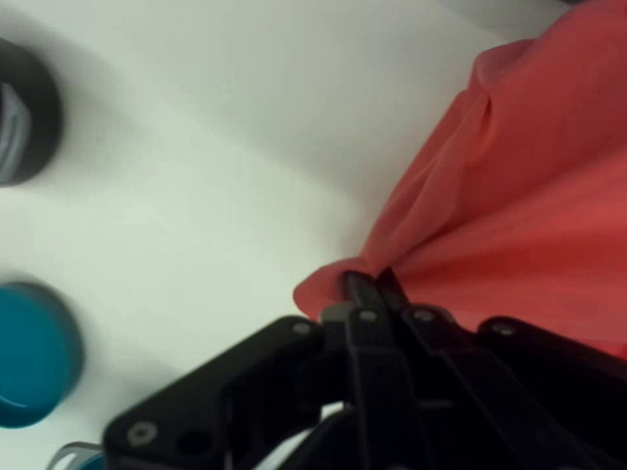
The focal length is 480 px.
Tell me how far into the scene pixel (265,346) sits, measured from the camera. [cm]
That's 11.2 cm.
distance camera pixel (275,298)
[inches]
I'd say 14.4 in.
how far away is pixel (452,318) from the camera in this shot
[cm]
It's 13.1 cm away.
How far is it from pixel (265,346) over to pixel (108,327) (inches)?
Estimated: 12.2 in.
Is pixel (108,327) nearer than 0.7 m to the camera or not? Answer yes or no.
Yes.
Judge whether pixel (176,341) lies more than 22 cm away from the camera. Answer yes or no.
Yes.
